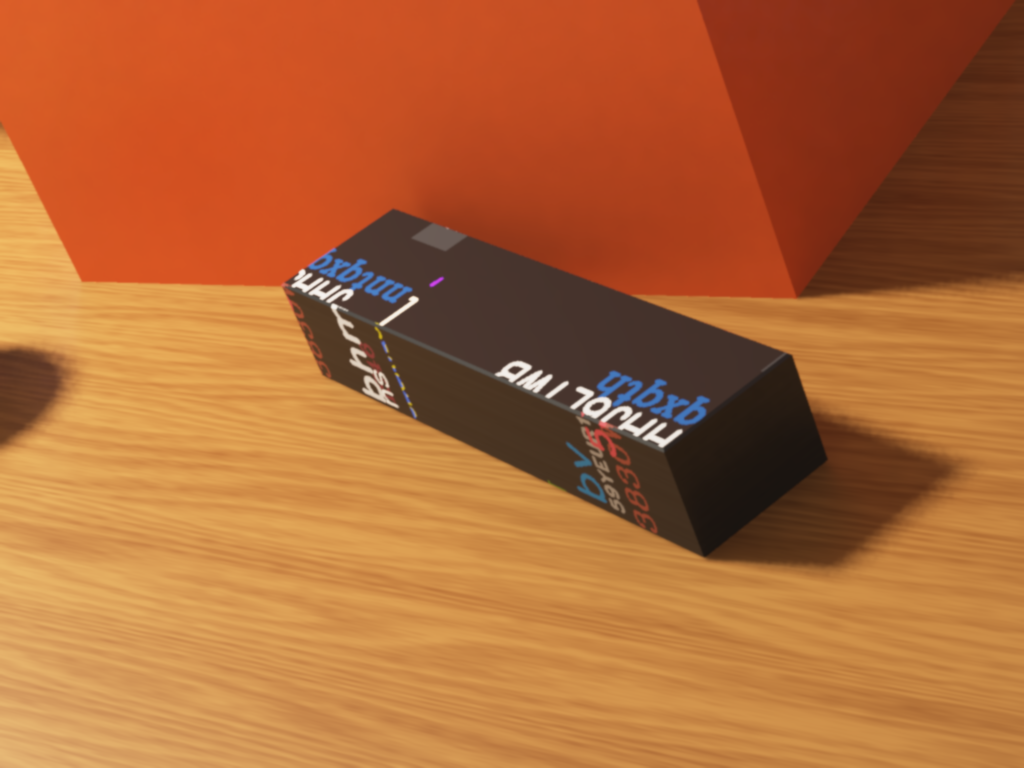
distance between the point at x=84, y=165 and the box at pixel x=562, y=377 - 26.7 centimetres
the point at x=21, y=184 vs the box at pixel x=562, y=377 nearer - the box at pixel x=562, y=377
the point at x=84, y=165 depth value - 90.3 centimetres
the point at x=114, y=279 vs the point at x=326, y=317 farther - the point at x=114, y=279
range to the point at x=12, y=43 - 88.2 centimetres
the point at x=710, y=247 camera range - 77.4 centimetres
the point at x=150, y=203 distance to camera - 89.8 centimetres
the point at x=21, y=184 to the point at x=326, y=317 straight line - 29.0 centimetres
